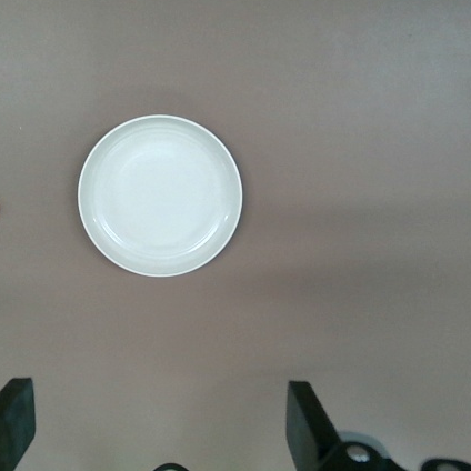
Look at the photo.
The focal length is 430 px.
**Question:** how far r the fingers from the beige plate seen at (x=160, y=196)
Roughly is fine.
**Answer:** 39 cm.

